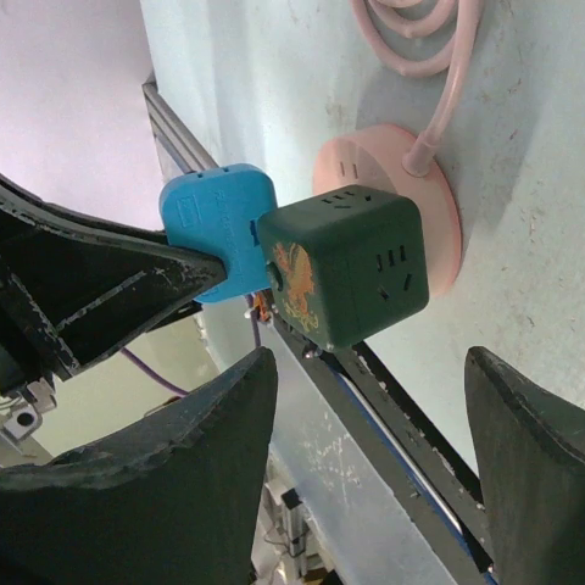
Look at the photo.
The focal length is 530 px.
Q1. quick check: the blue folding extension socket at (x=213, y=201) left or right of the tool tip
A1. left

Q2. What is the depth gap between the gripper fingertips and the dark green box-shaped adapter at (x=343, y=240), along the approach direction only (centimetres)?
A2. 6 cm

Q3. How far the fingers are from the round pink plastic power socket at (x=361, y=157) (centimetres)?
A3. 14 cm

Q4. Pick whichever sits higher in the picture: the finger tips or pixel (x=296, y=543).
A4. the finger tips

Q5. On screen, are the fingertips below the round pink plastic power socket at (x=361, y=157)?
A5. yes

